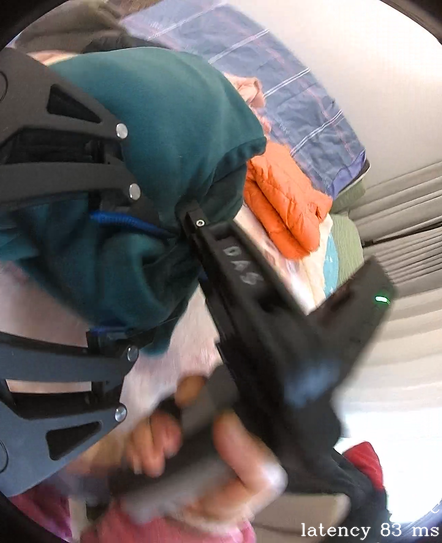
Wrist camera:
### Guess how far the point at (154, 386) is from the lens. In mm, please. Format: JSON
{"answer_mm": 173}

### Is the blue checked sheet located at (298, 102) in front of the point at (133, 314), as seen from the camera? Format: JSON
{"answer": false}

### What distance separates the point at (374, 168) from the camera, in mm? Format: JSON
{"answer_mm": 1075}

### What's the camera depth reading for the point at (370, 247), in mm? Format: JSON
{"answer_mm": 1017}

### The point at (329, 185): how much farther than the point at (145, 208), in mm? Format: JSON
{"answer_mm": 888}

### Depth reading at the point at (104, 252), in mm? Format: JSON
{"answer_mm": 89}

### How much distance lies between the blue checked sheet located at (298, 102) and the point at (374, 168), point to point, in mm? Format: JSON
{"answer_mm": 796}

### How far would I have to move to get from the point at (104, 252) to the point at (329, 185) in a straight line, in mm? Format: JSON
{"answer_mm": 1189}

